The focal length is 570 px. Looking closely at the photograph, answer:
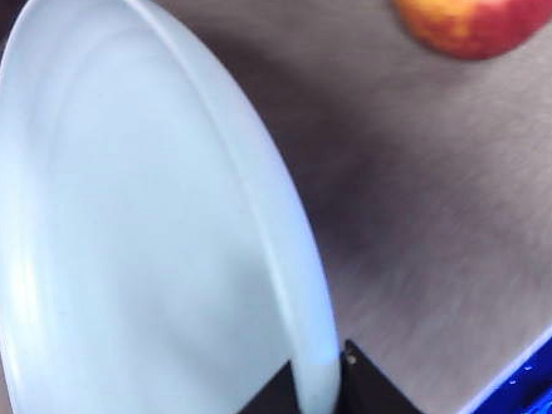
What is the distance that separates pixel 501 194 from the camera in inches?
9.18

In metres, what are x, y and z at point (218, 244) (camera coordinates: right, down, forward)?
(-0.016, 0.010, 0.158)

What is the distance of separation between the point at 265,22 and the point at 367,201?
0.339ft

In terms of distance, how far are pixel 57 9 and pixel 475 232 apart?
17.1cm

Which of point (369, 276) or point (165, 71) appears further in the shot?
point (369, 276)

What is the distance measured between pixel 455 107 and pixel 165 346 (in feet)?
0.511

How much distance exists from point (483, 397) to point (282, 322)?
6.28 inches

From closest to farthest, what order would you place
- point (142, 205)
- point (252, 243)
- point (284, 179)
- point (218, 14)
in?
point (284, 179), point (252, 243), point (142, 205), point (218, 14)

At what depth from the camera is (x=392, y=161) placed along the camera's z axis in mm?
250

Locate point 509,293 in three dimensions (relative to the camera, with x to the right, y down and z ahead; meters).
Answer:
(0.095, 0.035, 0.224)

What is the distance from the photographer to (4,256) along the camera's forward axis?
25.1 centimetres

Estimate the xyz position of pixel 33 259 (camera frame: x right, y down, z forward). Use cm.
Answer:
(-10.0, 2.2, 24.8)

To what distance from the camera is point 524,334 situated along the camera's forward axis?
21.9cm

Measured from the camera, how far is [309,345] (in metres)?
0.098

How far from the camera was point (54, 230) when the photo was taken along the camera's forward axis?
0.786 ft

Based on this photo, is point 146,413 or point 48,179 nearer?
point 146,413

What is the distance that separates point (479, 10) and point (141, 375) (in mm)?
173

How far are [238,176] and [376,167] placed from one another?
0.161m

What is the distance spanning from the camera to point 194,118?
5.94 inches

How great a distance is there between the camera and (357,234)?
24.8 cm

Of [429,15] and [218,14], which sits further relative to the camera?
[218,14]

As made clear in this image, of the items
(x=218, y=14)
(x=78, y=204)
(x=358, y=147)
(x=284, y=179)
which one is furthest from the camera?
(x=218, y=14)

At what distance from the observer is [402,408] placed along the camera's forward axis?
0.307ft
